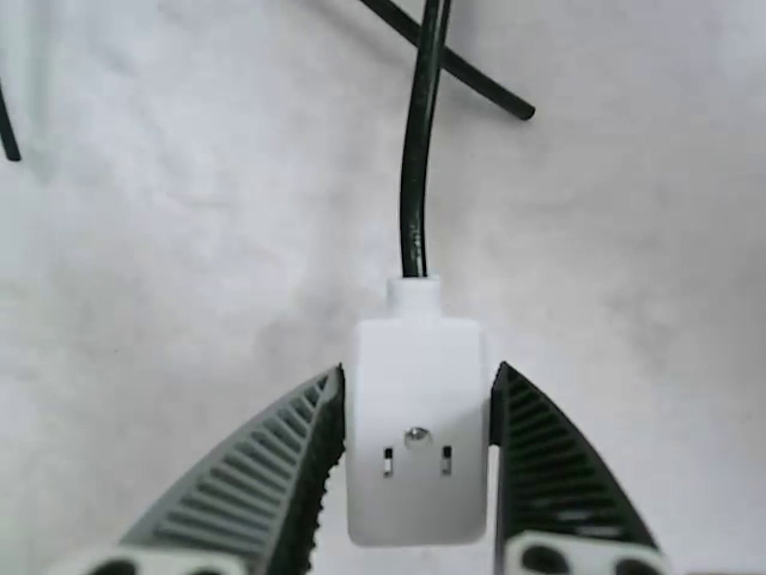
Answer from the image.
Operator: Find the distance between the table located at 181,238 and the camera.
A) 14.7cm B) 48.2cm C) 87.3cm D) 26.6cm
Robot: A)
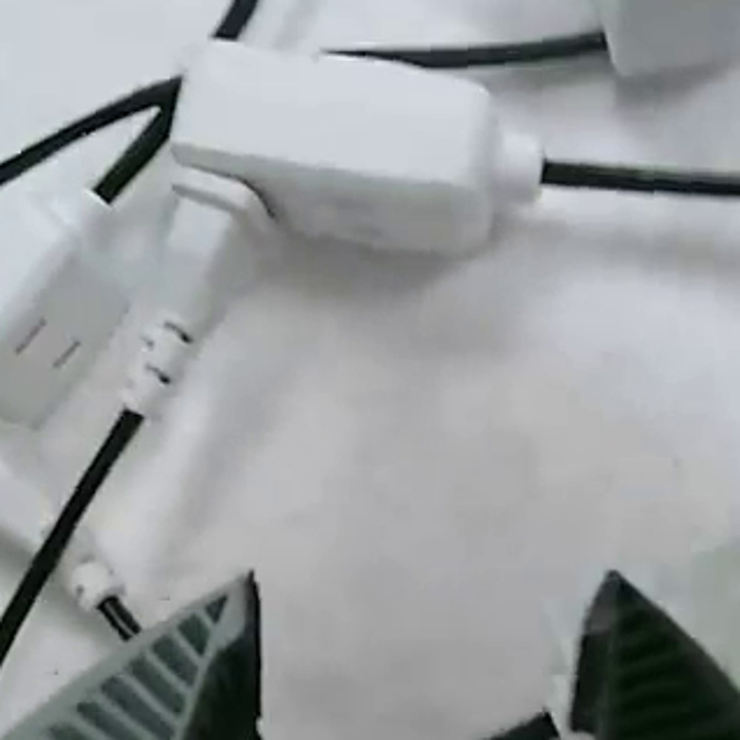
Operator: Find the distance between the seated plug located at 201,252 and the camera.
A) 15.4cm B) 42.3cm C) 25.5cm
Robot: A)
